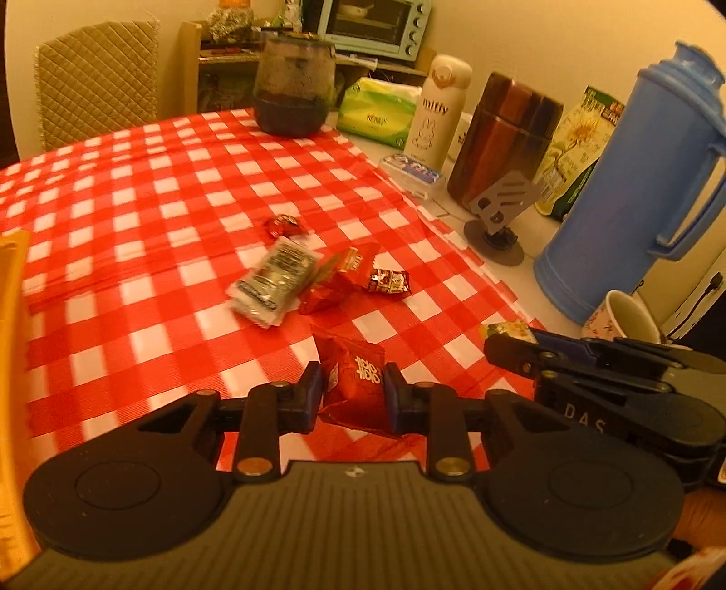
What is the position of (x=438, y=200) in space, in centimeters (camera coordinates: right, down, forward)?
(12.0, -12.1, 45.6)

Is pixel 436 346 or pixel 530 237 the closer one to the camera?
pixel 436 346

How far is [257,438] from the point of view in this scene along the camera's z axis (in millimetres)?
71

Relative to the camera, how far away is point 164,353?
0.705 ft

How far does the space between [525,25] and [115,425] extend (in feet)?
4.24

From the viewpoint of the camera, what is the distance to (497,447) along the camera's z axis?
3.01 inches

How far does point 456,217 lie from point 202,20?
3.995 ft

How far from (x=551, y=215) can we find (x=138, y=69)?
1199mm

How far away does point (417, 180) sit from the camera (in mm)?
426

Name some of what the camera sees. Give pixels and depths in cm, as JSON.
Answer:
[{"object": "blue jug", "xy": [626, 191], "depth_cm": 25.0}, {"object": "brown flask", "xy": [504, 136], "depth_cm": 37.6}, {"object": "grey phone stand", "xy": [499, 213], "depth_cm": 36.3}, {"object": "small red candy", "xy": [284, 225], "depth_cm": 31.8}, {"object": "dark red candy", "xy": [386, 282], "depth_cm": 29.5}, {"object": "grey-green packet", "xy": [275, 282], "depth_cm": 25.9}]

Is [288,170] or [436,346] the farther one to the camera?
[288,170]

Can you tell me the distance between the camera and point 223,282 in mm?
271

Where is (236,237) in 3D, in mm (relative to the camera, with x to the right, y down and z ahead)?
(-113, -48, 312)

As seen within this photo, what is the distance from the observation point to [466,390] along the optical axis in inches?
9.71

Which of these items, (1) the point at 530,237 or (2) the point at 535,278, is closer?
(2) the point at 535,278

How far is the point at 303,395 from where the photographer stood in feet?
0.34

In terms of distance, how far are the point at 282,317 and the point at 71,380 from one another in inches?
6.89

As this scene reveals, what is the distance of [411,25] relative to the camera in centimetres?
102.4
